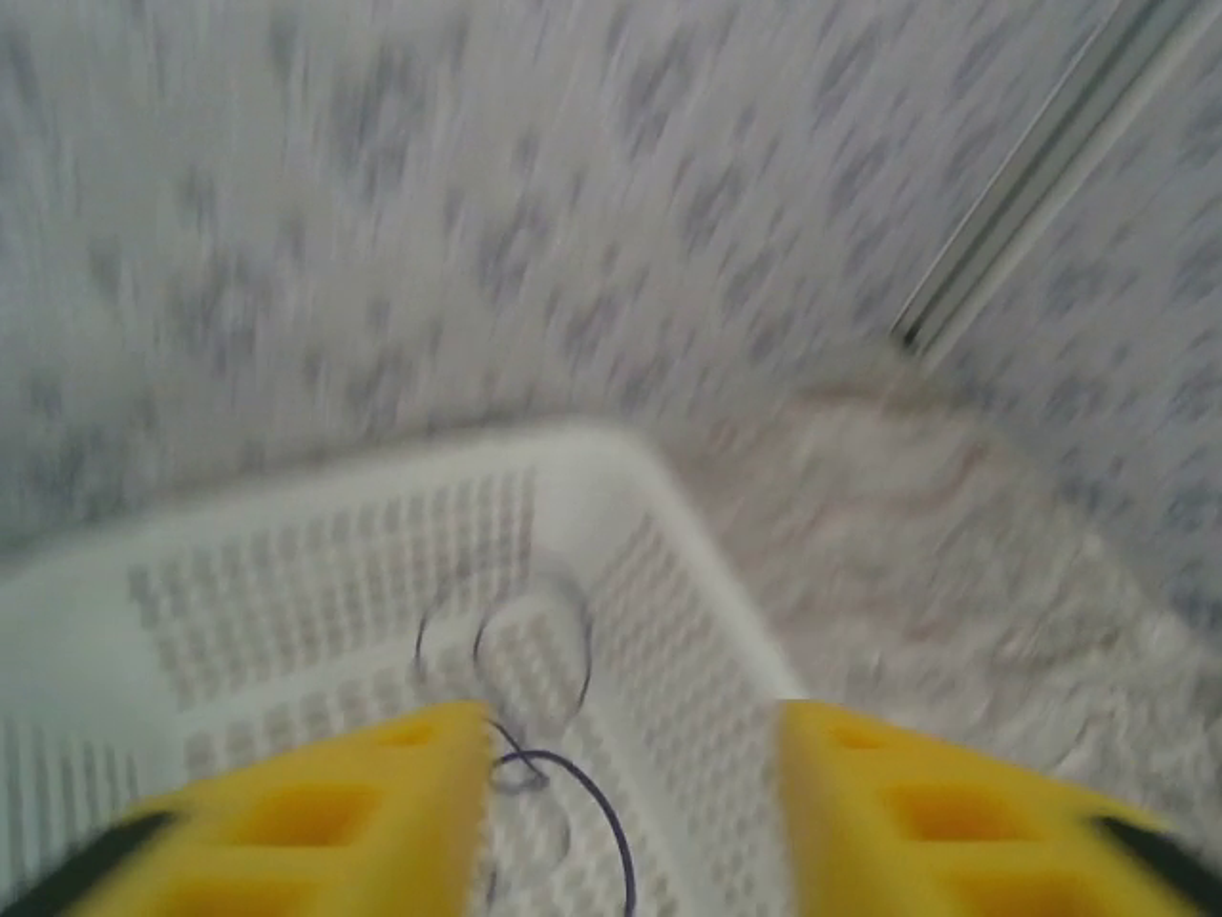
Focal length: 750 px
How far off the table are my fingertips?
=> roughly 27.3 cm
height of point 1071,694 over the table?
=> roughly 0.0 cm
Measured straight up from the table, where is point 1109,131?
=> roughly 19.3 cm
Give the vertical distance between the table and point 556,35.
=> roughly 25.2 cm
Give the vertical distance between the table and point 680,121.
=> roughly 21.3 cm
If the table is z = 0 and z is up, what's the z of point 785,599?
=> roughly 0.0 cm
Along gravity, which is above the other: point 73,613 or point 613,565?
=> point 73,613
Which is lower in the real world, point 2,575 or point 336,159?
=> point 2,575
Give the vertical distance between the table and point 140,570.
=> roughly 9.6 cm
